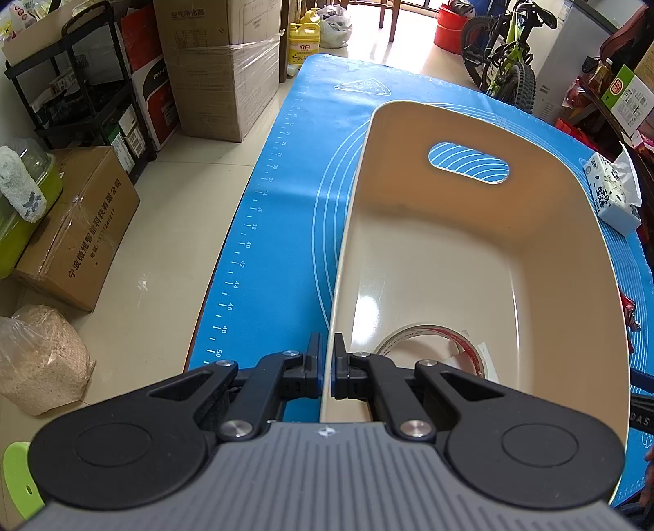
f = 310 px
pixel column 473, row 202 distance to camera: 26.9 cm
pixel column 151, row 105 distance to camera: 76.5 cm
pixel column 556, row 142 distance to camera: 42.8 cm
